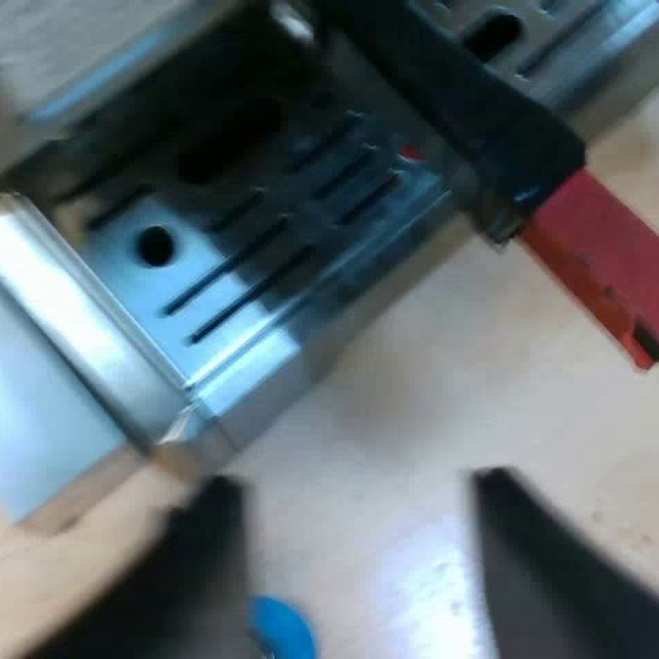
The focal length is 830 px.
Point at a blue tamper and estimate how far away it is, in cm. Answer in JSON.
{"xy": [284, 633], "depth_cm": 33.3}
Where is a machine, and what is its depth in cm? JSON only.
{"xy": [45, 343], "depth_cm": 32.6}
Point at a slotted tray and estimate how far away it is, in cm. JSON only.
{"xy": [236, 247], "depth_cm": 33.8}
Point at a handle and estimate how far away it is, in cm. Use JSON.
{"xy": [470, 95], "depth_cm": 20.3}
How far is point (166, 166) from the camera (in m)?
0.35
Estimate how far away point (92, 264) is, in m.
0.33
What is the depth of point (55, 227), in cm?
33.5
